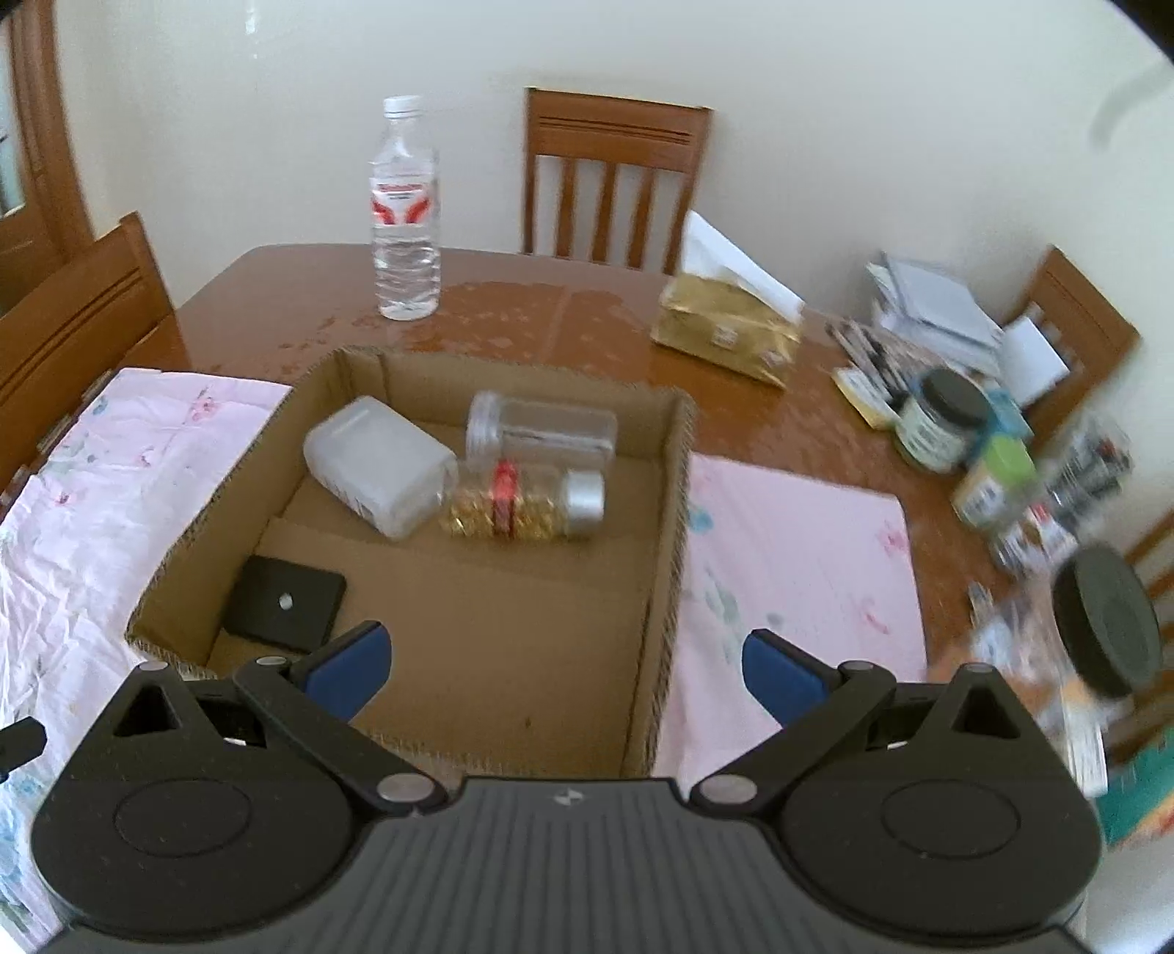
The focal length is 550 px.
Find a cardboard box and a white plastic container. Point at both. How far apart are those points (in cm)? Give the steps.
Cardboard box: pixel (532, 654), depth ≈ 28.0 cm
White plastic container: pixel (368, 455), depth ≈ 30.7 cm
Offset in the image plane ≈ 14.6 cm
Depth offset = 30.7 - 28.0 = 2.7 cm
Straight-line distance = √(offset in the image plane² + depth offset²) = √(14.6² + 2.7²) = 14.8 cm
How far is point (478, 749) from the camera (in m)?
0.245
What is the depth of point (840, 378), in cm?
48.2
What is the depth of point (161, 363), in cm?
45.0
